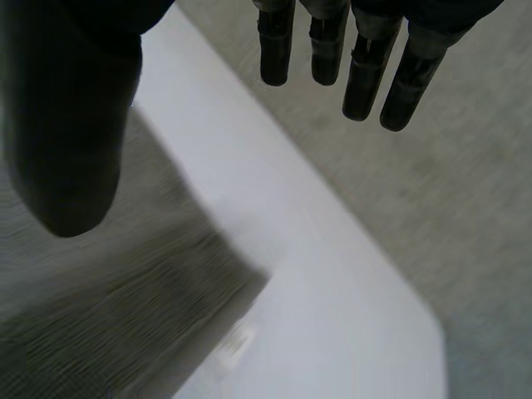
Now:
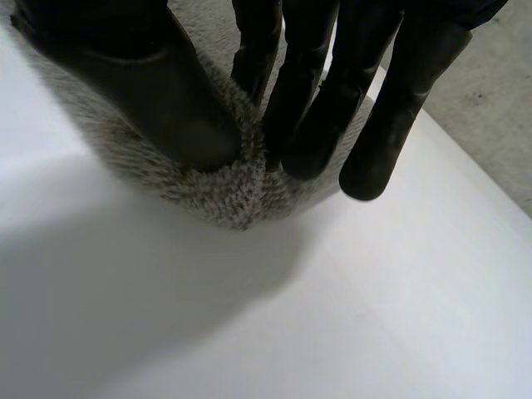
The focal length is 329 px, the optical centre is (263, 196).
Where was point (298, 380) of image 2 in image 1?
out of view
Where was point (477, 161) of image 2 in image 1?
[324, 178]
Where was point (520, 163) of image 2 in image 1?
[356, 181]
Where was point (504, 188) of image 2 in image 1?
[345, 202]
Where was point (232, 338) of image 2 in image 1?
out of view
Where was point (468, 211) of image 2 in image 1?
[272, 227]
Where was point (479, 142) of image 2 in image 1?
[325, 161]
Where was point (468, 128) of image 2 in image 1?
[316, 148]
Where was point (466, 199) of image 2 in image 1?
[278, 216]
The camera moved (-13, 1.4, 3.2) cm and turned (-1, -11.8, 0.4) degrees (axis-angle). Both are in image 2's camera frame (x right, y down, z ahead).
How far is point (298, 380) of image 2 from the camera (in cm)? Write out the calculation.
In image 1: out of view, so can't triangulate
Depth ≈ 12.3 cm
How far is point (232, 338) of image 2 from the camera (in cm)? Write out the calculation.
In image 1: out of view, so can't triangulate
Depth ≈ 11.8 cm
